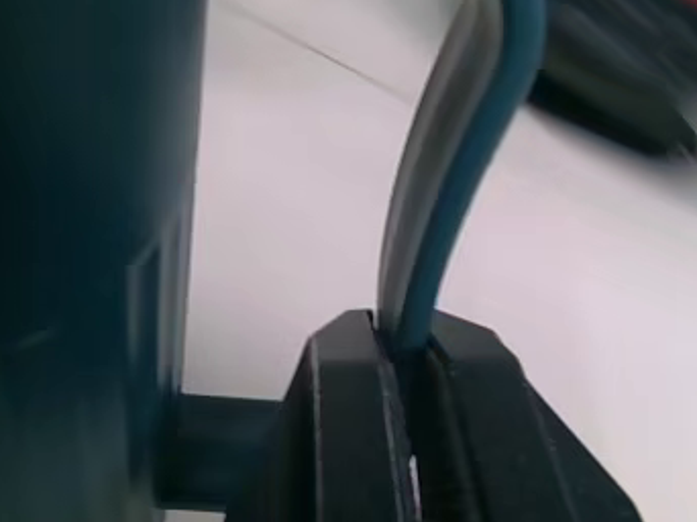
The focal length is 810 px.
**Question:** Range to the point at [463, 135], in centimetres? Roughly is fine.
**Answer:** 7 centimetres

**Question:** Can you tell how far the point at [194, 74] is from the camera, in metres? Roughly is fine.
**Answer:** 0.07 metres

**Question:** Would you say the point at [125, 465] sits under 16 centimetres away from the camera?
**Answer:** yes

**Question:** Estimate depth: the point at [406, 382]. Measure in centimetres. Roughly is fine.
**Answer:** 8 centimetres

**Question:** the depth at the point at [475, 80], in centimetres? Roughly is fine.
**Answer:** 7 centimetres

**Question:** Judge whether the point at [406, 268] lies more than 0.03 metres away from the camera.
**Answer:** yes

